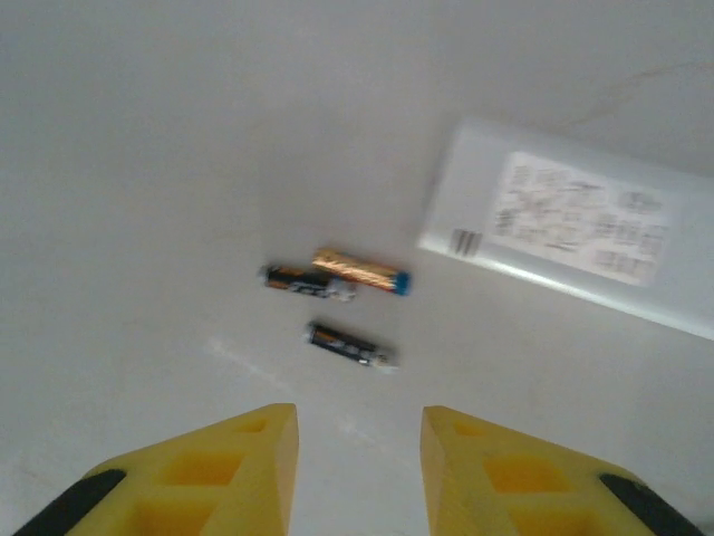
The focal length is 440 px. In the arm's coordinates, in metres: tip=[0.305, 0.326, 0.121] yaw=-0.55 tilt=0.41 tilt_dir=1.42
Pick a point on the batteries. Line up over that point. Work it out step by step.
Batteries: pixel (348, 347)
Spot straight below the gripper: (398, 325)
Gap right in the image: about -0.021 m
Gap up in the image: about -0.009 m
Image right, in the arm's axes = (cos(yaw), sin(yaw)) = (cos(-0.55), sin(-0.55)) = (0.853, -0.523)
Image up, in the arm's axes = (-sin(yaw), cos(yaw)) = (0.523, 0.853)
Move = gap right * image right + gap up * image up = -0.021 * (0.853, -0.523) + (-0.009) * (0.523, 0.853) = (-0.023, 0.003) m
Goal = tip + move = (0.305, 0.326) + (-0.023, 0.003) = (0.282, 0.329) m
Distance to move = sqrt((-0.023)^2 + 0.003^2) = 0.023 m
Lined up already (within 0.02 m)? 0.023 >= 0.02, so no
